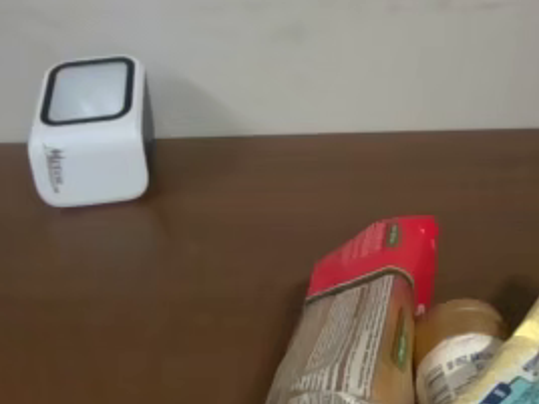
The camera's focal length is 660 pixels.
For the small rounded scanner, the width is 9.3 centimetres.
